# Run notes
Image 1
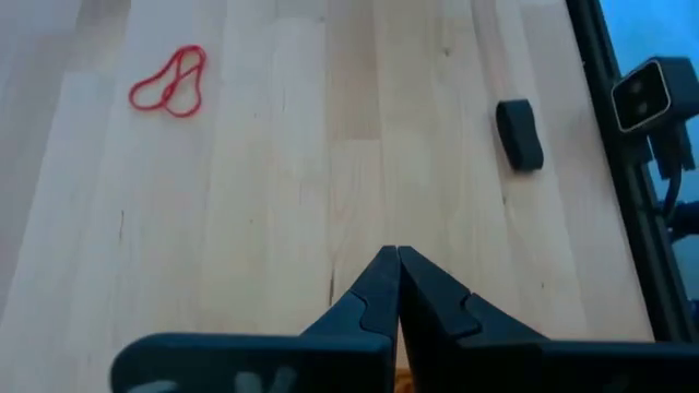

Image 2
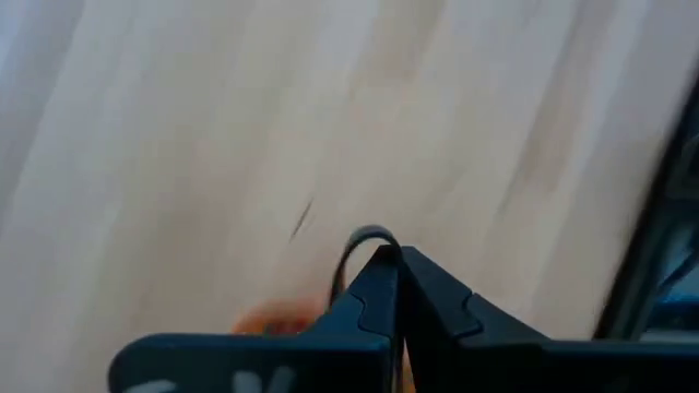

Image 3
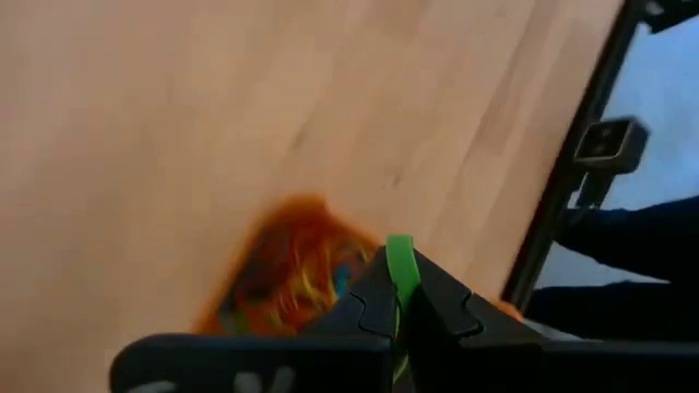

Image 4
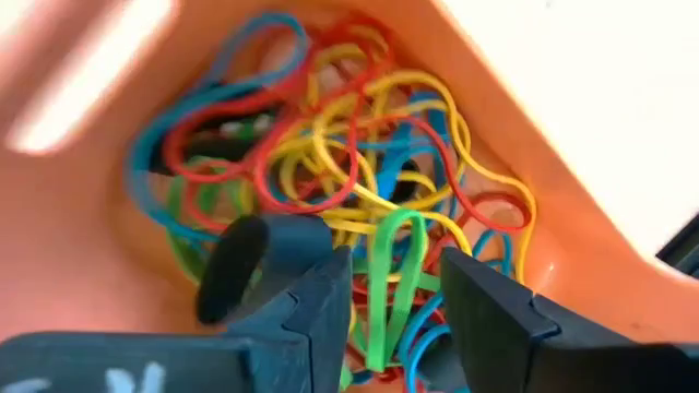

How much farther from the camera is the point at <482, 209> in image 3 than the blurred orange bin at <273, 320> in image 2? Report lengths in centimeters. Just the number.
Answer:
5.8
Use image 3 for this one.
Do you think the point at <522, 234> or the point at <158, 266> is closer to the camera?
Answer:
point at <158, 266>
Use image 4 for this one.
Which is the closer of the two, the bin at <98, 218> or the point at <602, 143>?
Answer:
bin at <98, 218>
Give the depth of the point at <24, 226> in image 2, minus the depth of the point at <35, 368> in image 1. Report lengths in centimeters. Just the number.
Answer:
4.6
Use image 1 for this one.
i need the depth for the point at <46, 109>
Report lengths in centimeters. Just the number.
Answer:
30.6
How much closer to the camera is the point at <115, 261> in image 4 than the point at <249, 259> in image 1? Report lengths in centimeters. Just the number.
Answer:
15.1
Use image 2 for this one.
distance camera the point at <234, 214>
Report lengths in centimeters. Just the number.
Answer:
27.8
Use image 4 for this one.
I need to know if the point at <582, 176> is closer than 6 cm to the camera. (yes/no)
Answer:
No.
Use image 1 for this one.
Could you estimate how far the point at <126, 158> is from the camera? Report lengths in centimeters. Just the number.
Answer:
29.2
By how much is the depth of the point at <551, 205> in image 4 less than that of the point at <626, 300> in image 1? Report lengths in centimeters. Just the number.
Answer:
11.8
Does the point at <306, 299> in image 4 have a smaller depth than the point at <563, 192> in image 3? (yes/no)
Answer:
Yes.
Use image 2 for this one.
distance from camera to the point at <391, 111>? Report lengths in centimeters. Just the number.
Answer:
27.1
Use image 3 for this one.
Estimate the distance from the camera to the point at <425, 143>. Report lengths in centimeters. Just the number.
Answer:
31.5
